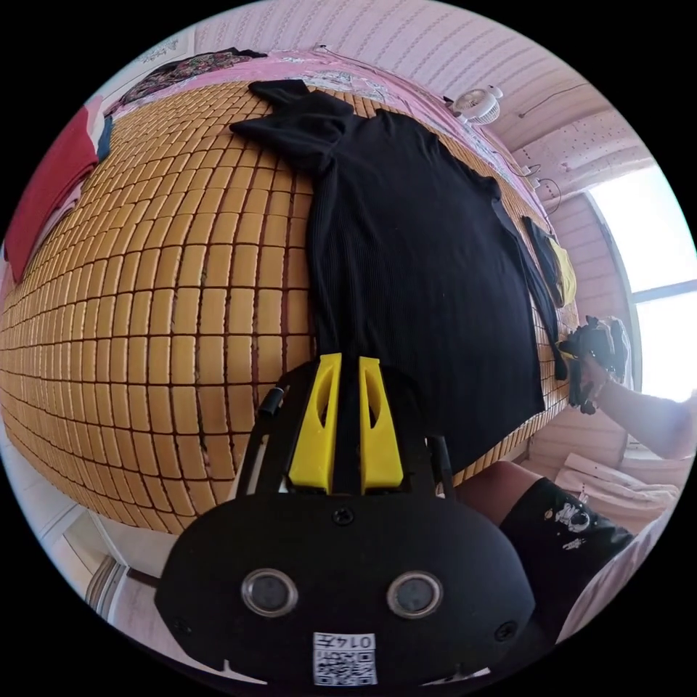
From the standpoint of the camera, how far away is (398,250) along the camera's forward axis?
0.833 ft

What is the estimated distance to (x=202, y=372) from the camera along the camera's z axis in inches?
6.51

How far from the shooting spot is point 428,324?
0.853ft

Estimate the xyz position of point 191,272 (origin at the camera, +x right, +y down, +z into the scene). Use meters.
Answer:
(-0.166, -0.086, 0.162)

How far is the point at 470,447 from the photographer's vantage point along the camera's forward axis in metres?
0.28

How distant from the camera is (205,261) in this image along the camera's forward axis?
16.8 cm

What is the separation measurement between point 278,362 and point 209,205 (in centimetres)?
21.3

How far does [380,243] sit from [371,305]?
91 millimetres

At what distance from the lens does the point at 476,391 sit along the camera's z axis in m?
0.29

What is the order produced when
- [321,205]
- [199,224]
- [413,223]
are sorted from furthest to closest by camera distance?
[413,223]
[321,205]
[199,224]

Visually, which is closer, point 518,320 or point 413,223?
point 413,223

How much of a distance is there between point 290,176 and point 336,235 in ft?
0.40

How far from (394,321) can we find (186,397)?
0.790 feet

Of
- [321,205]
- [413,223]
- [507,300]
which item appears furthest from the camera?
[507,300]

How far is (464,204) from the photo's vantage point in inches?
13.19

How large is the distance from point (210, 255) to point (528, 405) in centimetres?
63.3

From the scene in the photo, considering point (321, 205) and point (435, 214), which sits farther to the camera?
point (435, 214)

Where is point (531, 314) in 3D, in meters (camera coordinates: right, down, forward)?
(0.459, -0.105, 0.394)

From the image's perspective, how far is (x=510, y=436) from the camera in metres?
0.34

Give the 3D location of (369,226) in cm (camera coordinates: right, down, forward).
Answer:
(2.4, -17.3, 24.0)

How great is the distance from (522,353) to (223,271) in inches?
21.45

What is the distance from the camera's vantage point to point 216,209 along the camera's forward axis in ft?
0.57
